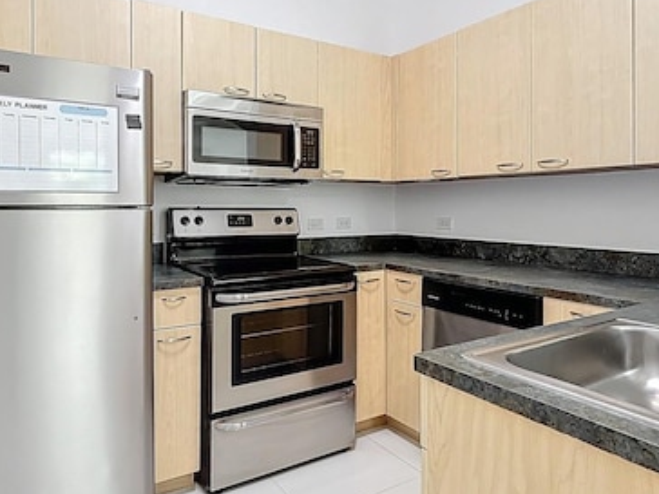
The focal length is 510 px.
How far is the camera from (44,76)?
1.63 metres

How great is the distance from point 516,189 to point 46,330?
2.31 meters

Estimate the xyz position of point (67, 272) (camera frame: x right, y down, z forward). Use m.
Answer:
(-0.89, 0.08, 1.72)

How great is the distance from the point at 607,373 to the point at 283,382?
1425 millimetres

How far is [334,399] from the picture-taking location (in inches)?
101

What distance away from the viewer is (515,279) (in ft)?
7.21

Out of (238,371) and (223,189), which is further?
(223,189)

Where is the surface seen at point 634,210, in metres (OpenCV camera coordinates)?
(1.34, -0.17, 2.31)

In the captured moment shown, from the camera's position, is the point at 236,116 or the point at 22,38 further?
the point at 236,116

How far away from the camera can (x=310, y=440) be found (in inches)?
98.1

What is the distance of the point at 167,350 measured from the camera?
83.9 inches

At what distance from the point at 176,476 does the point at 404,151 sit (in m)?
2.04

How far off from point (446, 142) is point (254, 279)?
129 cm

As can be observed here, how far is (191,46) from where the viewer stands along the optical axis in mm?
2376

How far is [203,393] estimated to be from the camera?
224cm

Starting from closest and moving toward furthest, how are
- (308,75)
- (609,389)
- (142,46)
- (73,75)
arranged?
(609,389)
(73,75)
(142,46)
(308,75)

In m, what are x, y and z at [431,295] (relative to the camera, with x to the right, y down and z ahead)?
(0.48, 0.22, 2.51)

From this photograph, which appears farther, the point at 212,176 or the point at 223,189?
the point at 223,189

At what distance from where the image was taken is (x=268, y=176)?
8.47 feet

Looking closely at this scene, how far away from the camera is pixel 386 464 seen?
253 centimetres

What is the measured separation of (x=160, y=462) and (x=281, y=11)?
8.10 ft

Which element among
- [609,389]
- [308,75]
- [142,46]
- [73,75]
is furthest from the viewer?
[308,75]

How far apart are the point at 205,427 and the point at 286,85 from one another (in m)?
1.72
